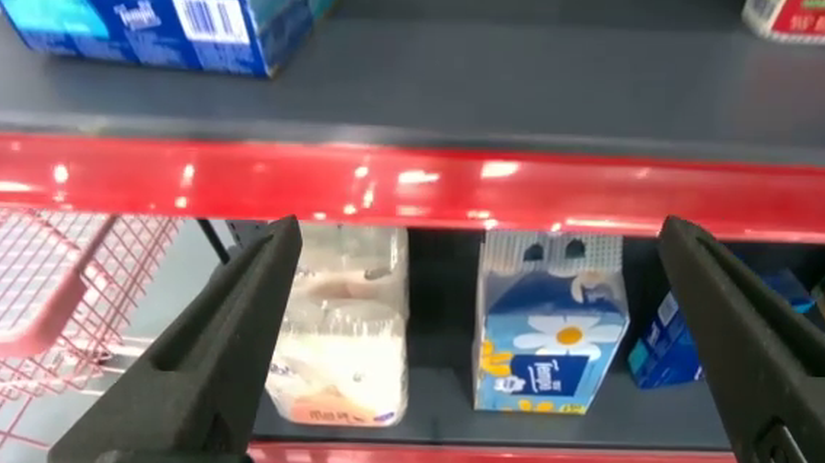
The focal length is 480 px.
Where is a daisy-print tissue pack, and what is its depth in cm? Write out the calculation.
Position in the image: (553, 319)
Edges: (477, 319), (625, 326)
Apparent span = √((625 - 477)² + (326 - 319)²) = 148 px
Real span ≈ 13.9 cm
Distance = focal length · real span / apparent span = 480 · 13.9 / 148 = 45.1 cm
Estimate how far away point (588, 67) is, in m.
0.302
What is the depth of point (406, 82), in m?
0.284
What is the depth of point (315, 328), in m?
0.483
